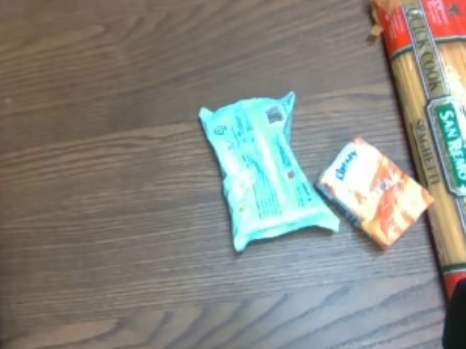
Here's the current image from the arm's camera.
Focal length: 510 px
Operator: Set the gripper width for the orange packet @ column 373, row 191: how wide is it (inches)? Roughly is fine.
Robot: roughly 3 inches
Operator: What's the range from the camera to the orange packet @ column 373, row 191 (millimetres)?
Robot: roughly 386 millimetres
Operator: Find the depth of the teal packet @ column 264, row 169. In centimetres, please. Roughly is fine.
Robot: roughly 41 centimetres
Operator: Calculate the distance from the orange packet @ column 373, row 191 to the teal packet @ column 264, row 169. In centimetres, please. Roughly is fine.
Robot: roughly 8 centimetres
